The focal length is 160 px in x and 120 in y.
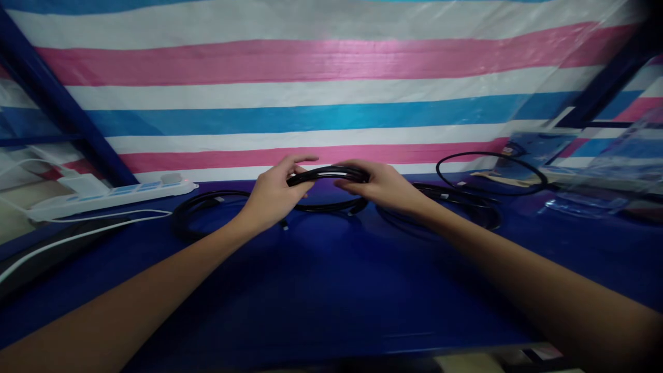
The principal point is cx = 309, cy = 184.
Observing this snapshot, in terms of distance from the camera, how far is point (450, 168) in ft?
1.631

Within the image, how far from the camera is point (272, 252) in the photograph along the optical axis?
0.921 feet

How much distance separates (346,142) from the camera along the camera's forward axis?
448mm

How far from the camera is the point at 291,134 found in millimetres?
435

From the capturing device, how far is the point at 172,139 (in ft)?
1.346

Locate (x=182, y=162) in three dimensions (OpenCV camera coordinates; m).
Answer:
(-0.361, -0.084, 0.463)

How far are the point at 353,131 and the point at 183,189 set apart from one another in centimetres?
45.8

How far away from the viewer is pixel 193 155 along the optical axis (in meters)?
0.450

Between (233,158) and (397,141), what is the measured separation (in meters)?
0.460

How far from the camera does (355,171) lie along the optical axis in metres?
0.206

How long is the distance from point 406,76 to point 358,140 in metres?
0.191

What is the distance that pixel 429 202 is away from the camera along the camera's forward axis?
17.3 cm

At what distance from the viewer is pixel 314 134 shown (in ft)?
1.429

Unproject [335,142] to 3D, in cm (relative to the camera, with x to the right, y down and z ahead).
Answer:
(7.1, -15.6, 45.1)

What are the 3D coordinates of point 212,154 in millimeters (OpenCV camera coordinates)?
(-271, -114, 456)

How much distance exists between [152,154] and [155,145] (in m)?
0.044
